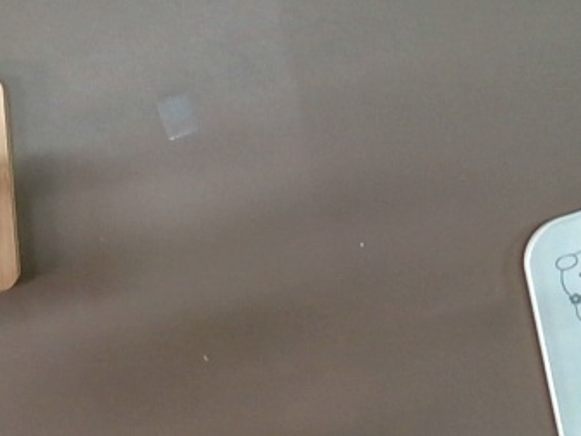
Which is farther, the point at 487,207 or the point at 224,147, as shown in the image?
the point at 487,207

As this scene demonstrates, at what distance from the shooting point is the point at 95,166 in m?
0.494

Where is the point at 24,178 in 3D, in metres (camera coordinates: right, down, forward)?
(-0.199, -0.031, 0.485)

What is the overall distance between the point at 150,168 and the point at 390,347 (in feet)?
0.790

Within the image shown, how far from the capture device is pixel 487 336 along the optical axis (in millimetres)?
568

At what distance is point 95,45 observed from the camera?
48.6 cm

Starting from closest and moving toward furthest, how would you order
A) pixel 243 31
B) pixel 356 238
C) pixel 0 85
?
1. pixel 0 85
2. pixel 243 31
3. pixel 356 238

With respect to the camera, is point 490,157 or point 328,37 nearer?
point 328,37

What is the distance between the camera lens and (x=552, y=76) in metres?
0.554

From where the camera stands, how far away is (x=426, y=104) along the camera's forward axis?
0.537m

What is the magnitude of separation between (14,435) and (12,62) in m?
0.290

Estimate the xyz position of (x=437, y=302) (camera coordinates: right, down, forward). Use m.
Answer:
(0.117, 0.069, 0.557)

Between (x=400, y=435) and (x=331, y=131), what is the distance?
258 millimetres

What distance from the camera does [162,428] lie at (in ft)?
1.720

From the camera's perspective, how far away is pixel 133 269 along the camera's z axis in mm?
507

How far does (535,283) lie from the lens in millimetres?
568

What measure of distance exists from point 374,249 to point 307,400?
13.5 cm

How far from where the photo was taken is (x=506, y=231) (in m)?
0.561

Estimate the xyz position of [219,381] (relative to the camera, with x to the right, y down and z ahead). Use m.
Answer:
(-0.057, 0.132, 0.529)

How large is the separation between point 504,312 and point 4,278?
15.78 inches

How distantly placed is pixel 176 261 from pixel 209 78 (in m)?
0.140

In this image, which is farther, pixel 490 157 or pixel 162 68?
pixel 490 157

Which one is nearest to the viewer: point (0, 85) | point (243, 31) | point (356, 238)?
point (0, 85)
